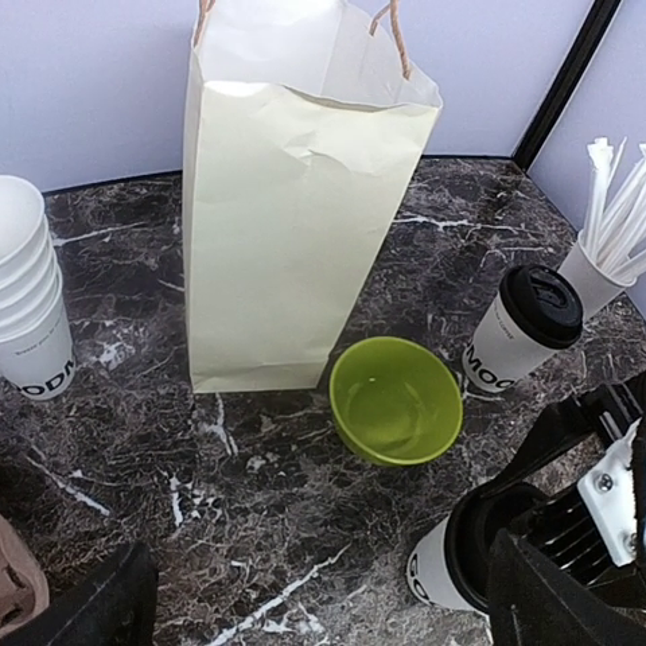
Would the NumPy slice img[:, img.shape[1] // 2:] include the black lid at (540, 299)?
yes
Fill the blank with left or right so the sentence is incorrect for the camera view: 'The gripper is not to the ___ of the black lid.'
left
